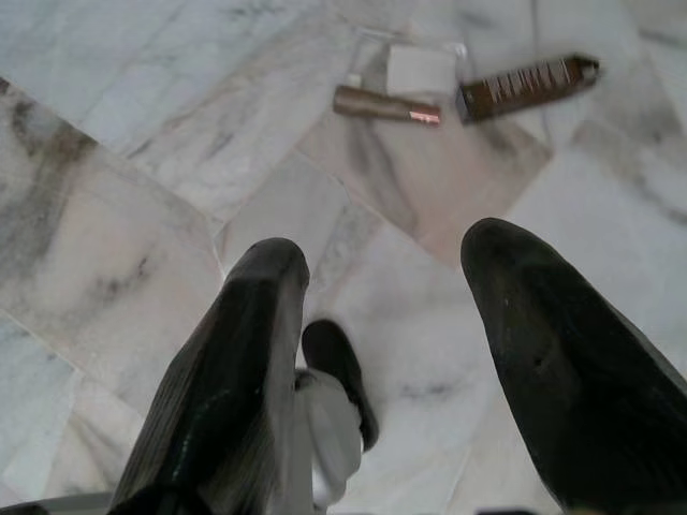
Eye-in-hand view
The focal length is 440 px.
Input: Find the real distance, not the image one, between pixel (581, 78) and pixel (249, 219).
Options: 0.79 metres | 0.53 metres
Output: 0.53 metres
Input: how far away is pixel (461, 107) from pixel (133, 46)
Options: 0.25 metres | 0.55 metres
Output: 0.55 metres
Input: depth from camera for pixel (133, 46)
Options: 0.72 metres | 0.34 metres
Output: 0.72 metres
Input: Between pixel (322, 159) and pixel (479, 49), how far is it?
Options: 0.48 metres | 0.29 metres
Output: 0.29 metres
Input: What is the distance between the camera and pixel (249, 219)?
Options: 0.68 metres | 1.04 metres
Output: 0.68 metres
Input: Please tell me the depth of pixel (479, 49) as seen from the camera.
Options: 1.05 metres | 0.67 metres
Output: 0.67 metres
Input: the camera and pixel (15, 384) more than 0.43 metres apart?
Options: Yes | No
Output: Yes
